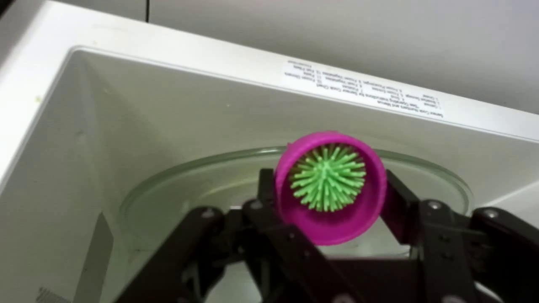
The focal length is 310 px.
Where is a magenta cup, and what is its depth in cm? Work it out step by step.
Position in the image: (330, 227)
Endpoints: (330, 131), (330, 245)
Span in the image = 245 - 131 = 114 px
Real span ~ 6.3 cm
Distance from the camera = focal length * real span / span in the image = 310 * 6.3 / 114 = 17.1 cm
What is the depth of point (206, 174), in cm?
25.2
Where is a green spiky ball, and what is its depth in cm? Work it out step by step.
Position in the image: (326, 177)
Endpoints: (293, 190), (364, 166)
Span in the image = sqrt((364 - 293)**2 + (190 - 166)**2) = 75 px
Real span ~ 4.0 cm
Distance from the camera = focal length * real span / span in the image = 310 * 4.0 / 75 = 16.5 cm
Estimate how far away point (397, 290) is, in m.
0.083
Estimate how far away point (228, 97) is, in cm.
19.9
